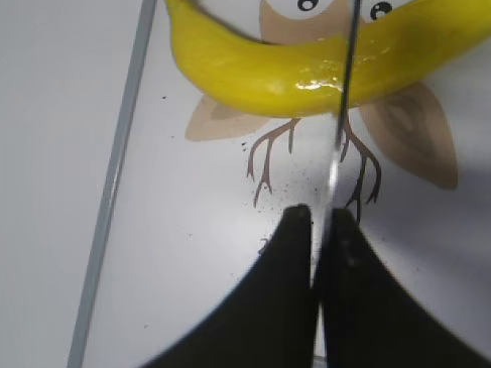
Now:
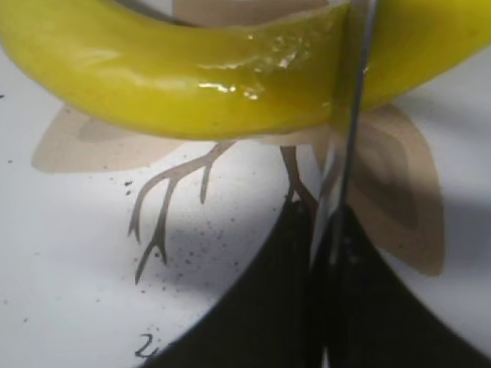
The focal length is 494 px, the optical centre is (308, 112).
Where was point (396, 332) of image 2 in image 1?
on the gripper
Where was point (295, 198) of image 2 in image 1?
[350, 144]
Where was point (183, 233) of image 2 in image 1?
[280, 173]
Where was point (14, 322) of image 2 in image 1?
[183, 235]
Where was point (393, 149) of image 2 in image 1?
[414, 106]
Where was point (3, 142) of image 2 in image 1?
[169, 124]
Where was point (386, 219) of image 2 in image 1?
[414, 154]
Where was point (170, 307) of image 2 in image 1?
[277, 221]
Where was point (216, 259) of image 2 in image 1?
[302, 189]
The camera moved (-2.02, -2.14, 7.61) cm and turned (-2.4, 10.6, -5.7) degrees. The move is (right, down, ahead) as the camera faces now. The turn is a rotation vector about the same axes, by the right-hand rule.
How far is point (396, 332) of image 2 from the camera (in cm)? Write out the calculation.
Match in image 1: it moves with the camera, so can't triangulate
Depth ≈ 6.9 cm
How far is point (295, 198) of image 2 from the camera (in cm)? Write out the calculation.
Match in image 1: (350, 144)
Lens distortion: small
Corrected for the turn = (350, 144) rotated by (2.4, -10.6, 5.7) degrees = (256, 123)
Shift in y = 123 − 198 = -75 px
Pixels from centre = 123 − 112 = 11 px
Depth = (focal length × move down − pixels from centre × move ahead) ÷ shift = (494 × (-2.14) − 11 × 7.61) ÷ (-75) = (-1057.16 − 83.71) ÷ (-75) = -1140.87 ÷ (-75) = 15.2 cm
